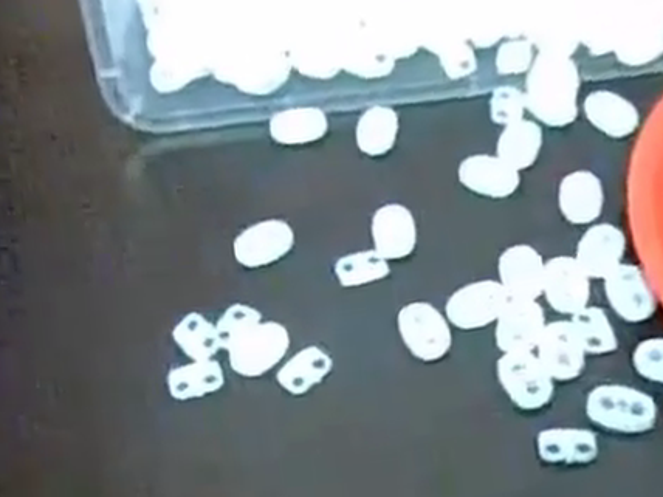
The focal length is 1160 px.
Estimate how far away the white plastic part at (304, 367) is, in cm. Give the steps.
Edges: (285, 390), (324, 351)
Actual span ~ 2.0 cm
Span in pixels = sqrt((324 - 285)**2 + (390 - 351)**2) = 55 px
Depth = focal length * actual span / span in pixels = 1160 * 2.0 / 55 = 42.2 cm
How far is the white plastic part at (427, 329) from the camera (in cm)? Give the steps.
Edges: (424, 302), (424, 362)
Actual span ~ 2.1 cm
Span in pixels = 362 - 302 = 60 px
Depth = focal length * actual span / span in pixels = 1160 * 2.1 / 60 = 40.6 cm
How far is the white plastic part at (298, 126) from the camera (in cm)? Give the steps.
Edges: (269, 129), (328, 124)
Actual span ~ 2.4 cm
Span in pixels = sqrt((328 - 269)**2 + (129 - 124)**2) = 59 px
Depth = focal length * actual span / span in pixels = 1160 * 2.4 / 59 = 47.2 cm
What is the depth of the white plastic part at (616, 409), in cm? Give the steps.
Edges: (585, 409), (657, 409)
Actual span ~ 2.4 cm
Span in pixels = 657 - 585 = 72 px
Depth = focal length * actual span / span in pixels = 1160 * 2.4 / 72 = 38.7 cm
